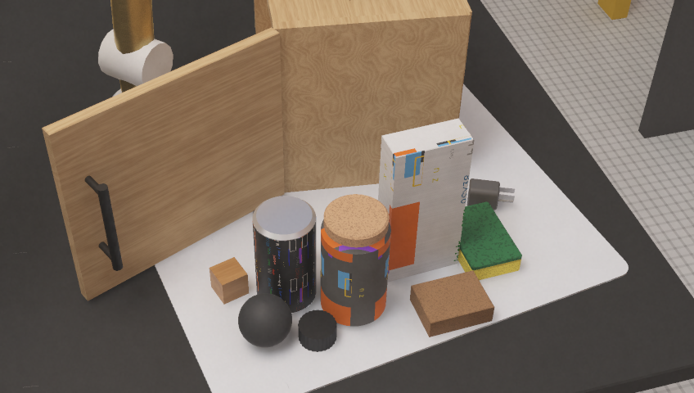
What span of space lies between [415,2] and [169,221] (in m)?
0.368

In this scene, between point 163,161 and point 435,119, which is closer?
point 163,161

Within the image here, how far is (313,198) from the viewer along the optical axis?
123.9cm

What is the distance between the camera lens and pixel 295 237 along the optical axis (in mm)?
1021

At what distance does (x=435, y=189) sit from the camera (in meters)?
1.065

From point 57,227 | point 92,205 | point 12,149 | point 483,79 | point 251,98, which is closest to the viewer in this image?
point 92,205

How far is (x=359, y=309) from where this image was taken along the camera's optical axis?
3.496 ft

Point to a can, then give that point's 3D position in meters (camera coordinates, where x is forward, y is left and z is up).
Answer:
(286, 250), at (1.030, 0.062, -0.056)

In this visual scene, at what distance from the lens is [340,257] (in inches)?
40.00

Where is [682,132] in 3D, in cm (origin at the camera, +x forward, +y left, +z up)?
(276.7, -92.1, 17.7)

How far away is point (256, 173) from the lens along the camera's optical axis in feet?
3.875

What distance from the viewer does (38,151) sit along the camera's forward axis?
1.297 metres

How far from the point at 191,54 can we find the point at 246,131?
1.234 feet

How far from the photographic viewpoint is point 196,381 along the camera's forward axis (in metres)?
1.037

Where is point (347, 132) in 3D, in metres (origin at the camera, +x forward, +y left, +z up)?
(1.196, 0.000, 0.076)

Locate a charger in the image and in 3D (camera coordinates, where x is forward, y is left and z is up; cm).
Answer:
(488, 192), at (121.0, -17.0, 0.4)

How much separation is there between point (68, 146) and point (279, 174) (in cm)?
30.7

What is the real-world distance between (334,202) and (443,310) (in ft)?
0.557

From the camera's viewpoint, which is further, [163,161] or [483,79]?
[483,79]
